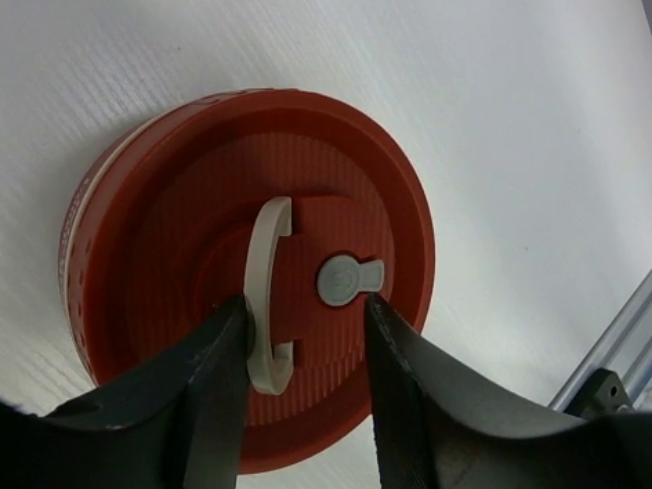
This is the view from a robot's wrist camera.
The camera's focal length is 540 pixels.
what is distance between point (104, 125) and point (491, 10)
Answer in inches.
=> 7.7in
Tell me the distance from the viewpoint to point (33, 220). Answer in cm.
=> 17.2cm
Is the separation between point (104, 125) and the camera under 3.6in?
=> no
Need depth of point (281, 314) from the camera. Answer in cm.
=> 15.0cm
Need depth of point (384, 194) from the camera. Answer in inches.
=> 6.6in
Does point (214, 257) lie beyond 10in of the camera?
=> no
